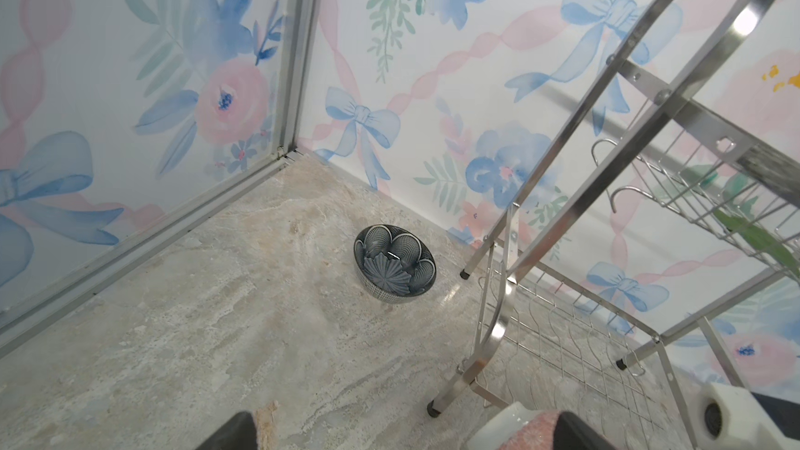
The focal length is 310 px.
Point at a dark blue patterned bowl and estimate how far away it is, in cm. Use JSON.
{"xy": [395, 261], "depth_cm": 45.5}
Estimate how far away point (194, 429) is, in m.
0.26
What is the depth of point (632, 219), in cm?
52.3
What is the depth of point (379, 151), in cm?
58.3
